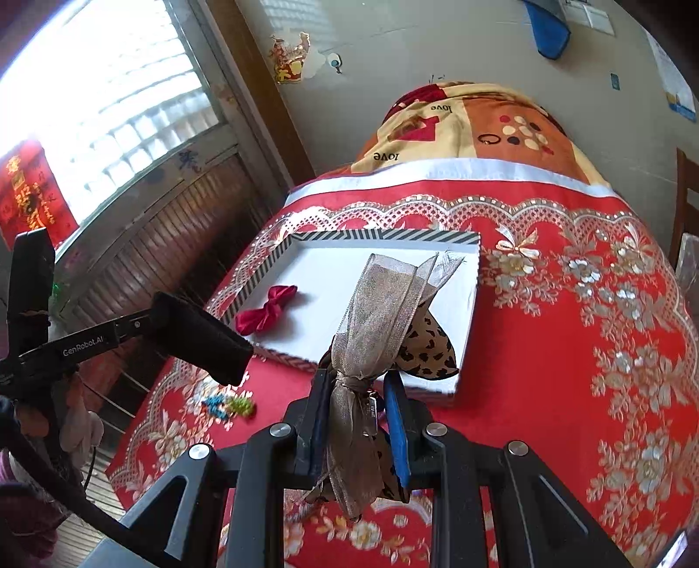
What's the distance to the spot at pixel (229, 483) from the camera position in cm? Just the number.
6.1
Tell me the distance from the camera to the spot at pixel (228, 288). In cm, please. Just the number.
49.2
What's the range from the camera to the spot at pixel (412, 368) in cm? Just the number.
12.8
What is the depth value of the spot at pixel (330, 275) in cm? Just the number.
40.6
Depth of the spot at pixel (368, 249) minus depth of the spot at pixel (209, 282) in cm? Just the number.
-19.5
